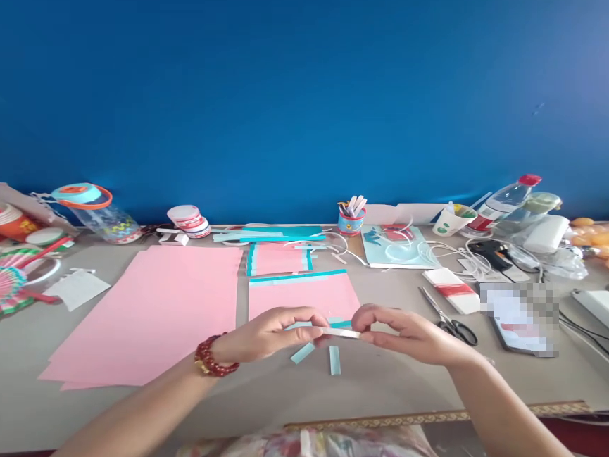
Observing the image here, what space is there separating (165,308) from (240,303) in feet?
0.446

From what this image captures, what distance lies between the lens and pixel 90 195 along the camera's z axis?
1.441 feet

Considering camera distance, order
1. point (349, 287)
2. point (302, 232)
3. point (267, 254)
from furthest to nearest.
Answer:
1. point (302, 232)
2. point (267, 254)
3. point (349, 287)

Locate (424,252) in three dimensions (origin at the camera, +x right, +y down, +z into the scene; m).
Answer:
(0.296, 0.078, 0.534)

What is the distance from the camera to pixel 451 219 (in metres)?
0.543

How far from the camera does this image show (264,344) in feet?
0.789

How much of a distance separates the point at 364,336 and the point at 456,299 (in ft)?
0.934

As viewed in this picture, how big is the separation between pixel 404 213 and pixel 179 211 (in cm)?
55.0

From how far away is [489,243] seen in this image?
54.3cm

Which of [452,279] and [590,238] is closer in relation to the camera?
[452,279]

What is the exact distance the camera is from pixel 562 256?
49.4 centimetres

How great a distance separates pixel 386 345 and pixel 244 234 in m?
0.422

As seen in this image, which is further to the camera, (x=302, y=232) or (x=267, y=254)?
(x=302, y=232)

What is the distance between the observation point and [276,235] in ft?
1.875

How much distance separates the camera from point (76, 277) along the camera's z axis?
468mm

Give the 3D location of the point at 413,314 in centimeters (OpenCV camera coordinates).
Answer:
(13.3, 13.8, 26.3)

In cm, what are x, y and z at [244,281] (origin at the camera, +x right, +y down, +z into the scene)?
(-12.7, 15.0, 46.9)

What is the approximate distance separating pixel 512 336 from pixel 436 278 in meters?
0.163

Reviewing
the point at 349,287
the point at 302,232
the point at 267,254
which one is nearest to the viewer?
the point at 349,287

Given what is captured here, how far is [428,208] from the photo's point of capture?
56.5 cm

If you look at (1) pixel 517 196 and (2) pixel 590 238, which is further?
(2) pixel 590 238

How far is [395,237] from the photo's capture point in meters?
0.572

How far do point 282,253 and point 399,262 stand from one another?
0.894ft
